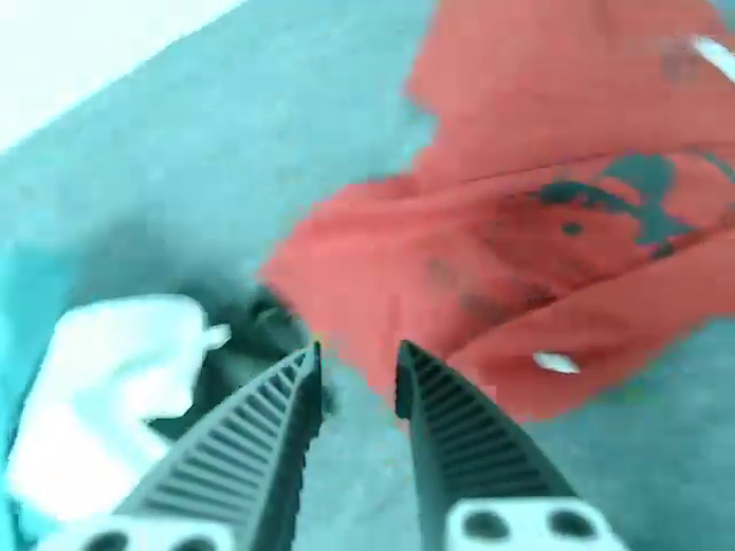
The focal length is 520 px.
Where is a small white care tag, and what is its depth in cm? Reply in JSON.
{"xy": [557, 363], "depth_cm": 27.4}
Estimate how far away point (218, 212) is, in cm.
33.9
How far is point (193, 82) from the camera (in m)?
0.347
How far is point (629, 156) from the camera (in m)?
0.284
